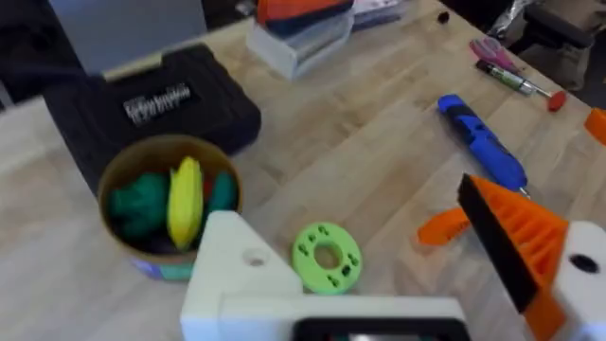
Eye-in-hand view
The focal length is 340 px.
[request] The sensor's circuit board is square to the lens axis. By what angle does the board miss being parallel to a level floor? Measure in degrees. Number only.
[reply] 35
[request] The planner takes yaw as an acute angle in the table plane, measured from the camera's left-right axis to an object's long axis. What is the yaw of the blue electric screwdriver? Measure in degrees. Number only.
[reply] 67
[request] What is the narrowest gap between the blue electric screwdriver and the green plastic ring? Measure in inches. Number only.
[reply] 11.1
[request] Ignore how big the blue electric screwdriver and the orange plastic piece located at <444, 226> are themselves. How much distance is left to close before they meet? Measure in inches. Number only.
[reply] 6.1
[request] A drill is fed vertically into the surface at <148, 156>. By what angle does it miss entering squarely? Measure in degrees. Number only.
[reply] 72
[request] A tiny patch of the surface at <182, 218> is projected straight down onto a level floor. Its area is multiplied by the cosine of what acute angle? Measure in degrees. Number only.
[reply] 35
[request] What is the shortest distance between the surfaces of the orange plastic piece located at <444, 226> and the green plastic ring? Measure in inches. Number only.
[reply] 4.0
